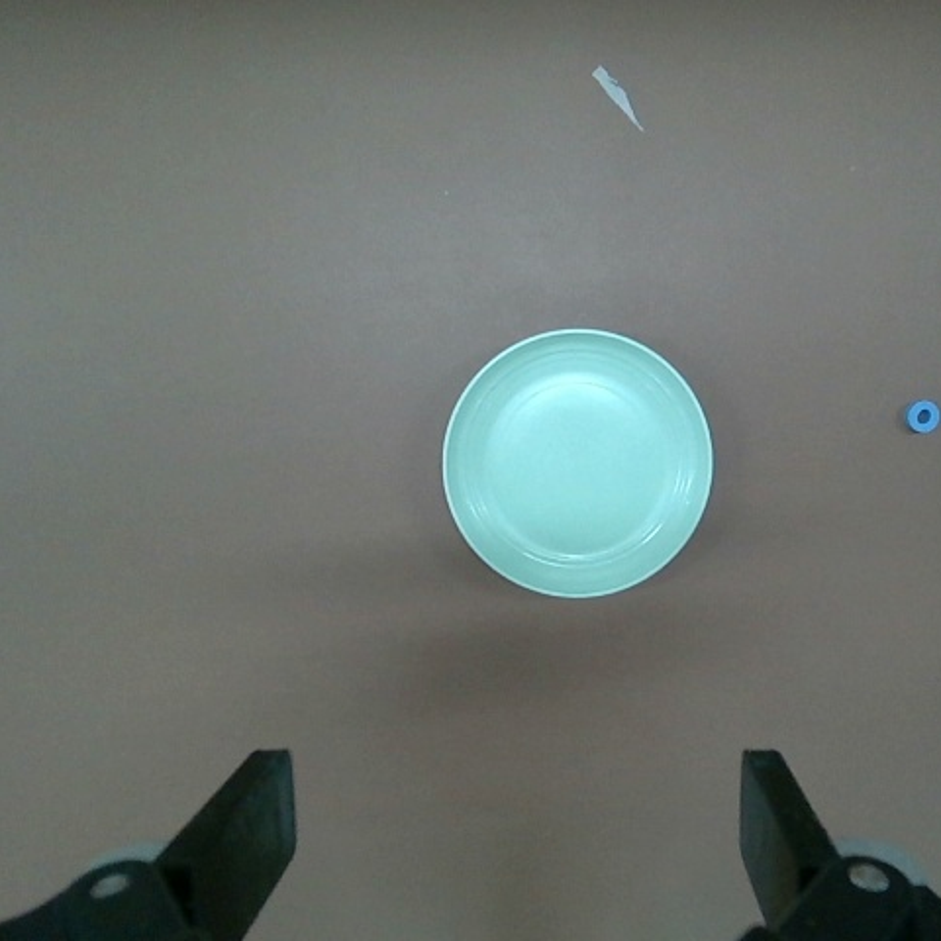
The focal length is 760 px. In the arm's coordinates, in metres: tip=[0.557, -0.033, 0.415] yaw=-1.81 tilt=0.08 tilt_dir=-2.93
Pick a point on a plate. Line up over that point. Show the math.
Plate: at (575, 445)
Going straight down, the gripper lands at: (534, 475)
Error right in the image: about 0.031 m
Error up in the image: about 0.022 m
Image right, in the arm's axes = (cos(yaw), sin(yaw)) = (cos(-1.81), sin(-1.81)) = (-0.237, -0.972)
Image up, in the arm's axes = (-sin(yaw), cos(yaw)) = (0.972, -0.237)
Move = error right * image right + error up * image up = 0.031 * (-0.237, -0.972) + 0.022 * (0.972, -0.237) = (0.014, -0.035) m
Goal = tip + move = (0.557, -0.033) + (0.014, -0.035) = (0.571, -0.068) m
Distance to move = sqrt(0.014^2 + (-0.035)^2) = 0.038 m
Lined up already (within 0.02 m)? 0.038 >= 0.02, so no
